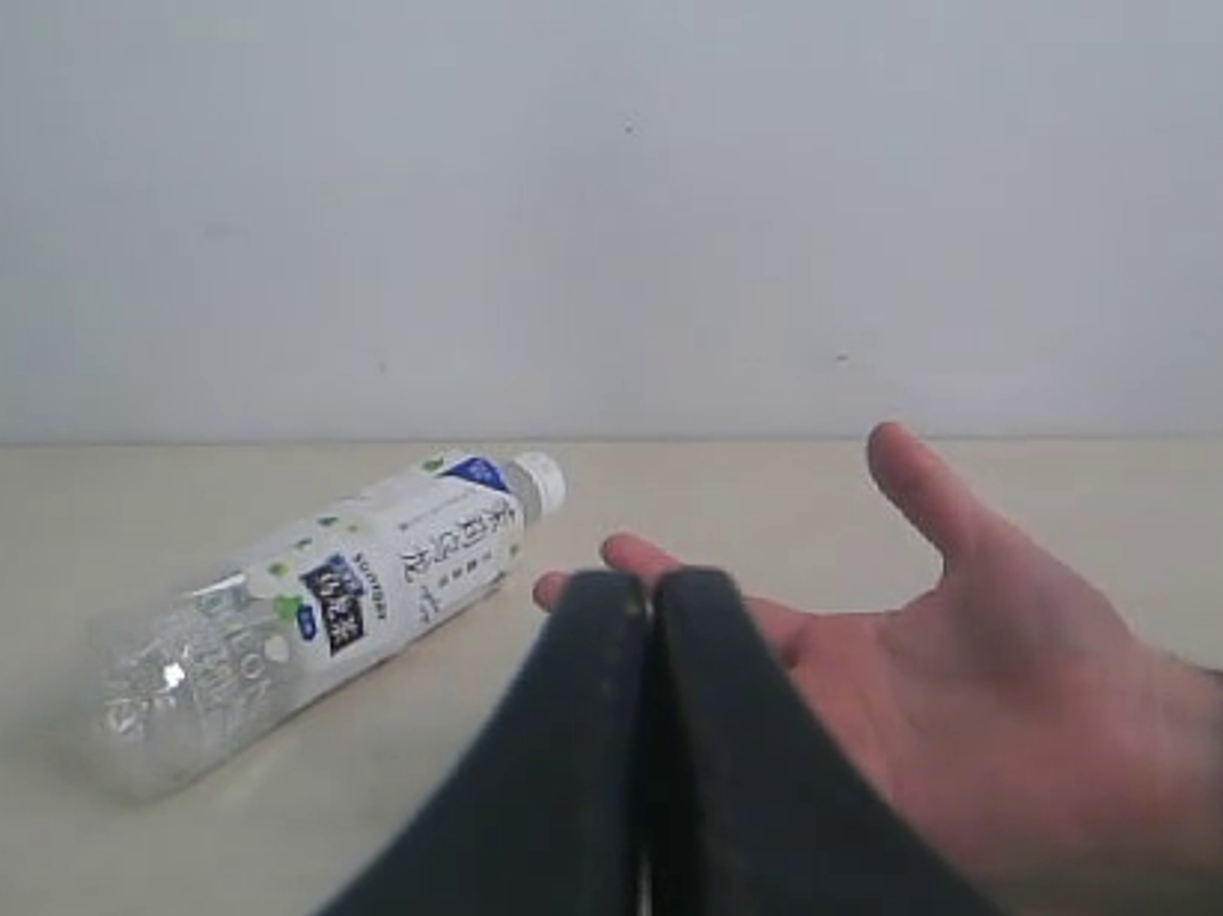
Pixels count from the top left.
[request] What depth does the camera see the slim white bottle at (x=206, y=667) at?
A. 320 mm
B. 504 mm
C. 791 mm
[reply] B
[request] How wide does the hand have to open to take the slim white bottle at (x=206, y=667)?
A. 106 mm
B. 60 mm
[reply] B
[request] From the image, estimate how long the slim white bottle at (x=206, y=667) really is.
A. 212 mm
B. 102 mm
C. 926 mm
D. 444 mm
[reply] A
